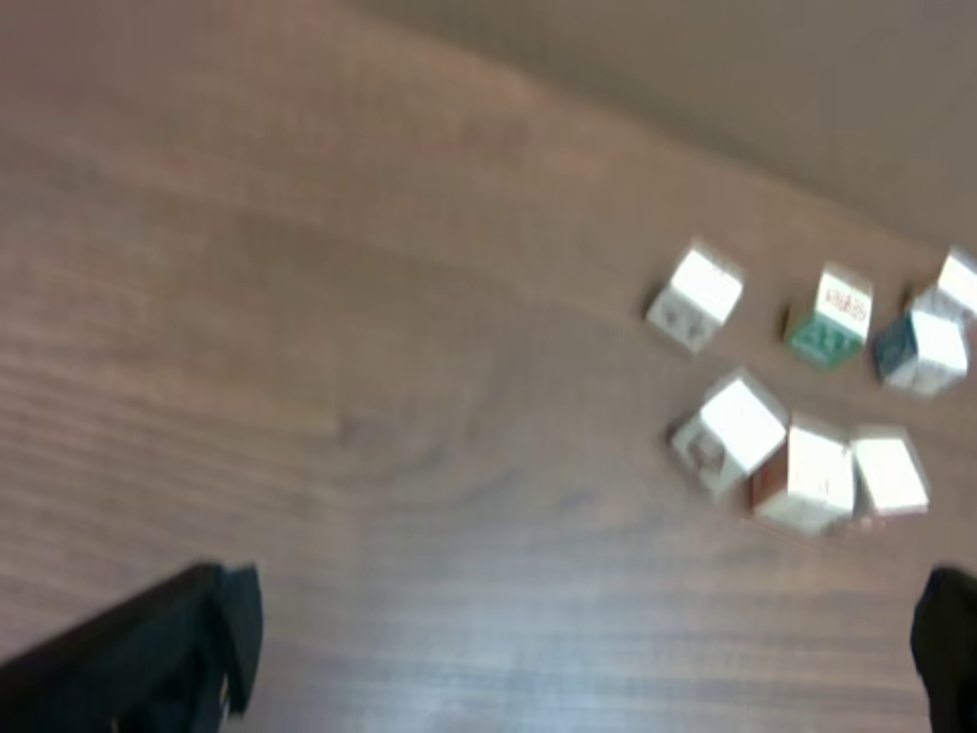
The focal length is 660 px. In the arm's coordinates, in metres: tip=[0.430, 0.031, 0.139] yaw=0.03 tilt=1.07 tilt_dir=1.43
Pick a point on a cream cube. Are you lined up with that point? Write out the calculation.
Cream cube: pixel (693, 306)
Going straight down, the gripper lands at: (421, 709)
Offset right in the image ≈ 0.097 m
Offset up in the image ≈ 0.165 m
Image right, in the arm's axes = (cos(yaw), sin(yaw)) = (cos(0.03), sin(0.03)) = (1.000, 0.030)
Image up, in the arm's axes = (-sin(yaw), cos(yaw)) = (-0.030, 1.000)
Move = offset right * image right + offset up * image up = 0.097 * (1.000, 0.030) + 0.165 * (-0.030, 1.000) = (0.092, 0.168) m
New position = tip + move = (0.430, 0.031) + (0.092, 0.168) = (0.522, 0.199) m
Length of the move = sqrt(0.092^2 + 0.168^2) = 0.192 m
Lined up (within 0.02 m)? 0.192 >= 0.02, so no
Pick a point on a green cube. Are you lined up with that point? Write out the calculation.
Green cube: pixel (829, 322)
Going straight down, the gripper lands at: (421, 709)
Offset right in the image ≈ 0.172 m
Offset up in the image ≈ 0.174 m
Image right, in the arm's axes = (cos(yaw), sin(yaw)) = (cos(0.03), sin(0.03)) = (1.000, 0.030)
Image up, in the arm's axes = (-sin(yaw), cos(yaw)) = (-0.030, 1.000)
Move = offset right * image right + offset up * image up = 0.172 * (1.000, 0.030) + 0.174 * (-0.030, 1.000) = (0.167, 0.179) m
New position = tip + move = (0.430, 0.031) + (0.167, 0.179) = (0.597, 0.210) m
Length of the move = sqrt(0.167^2 + 0.179^2) = 0.245 m
Lined up (within 0.02 m)? 0.245 >= 0.02, so no
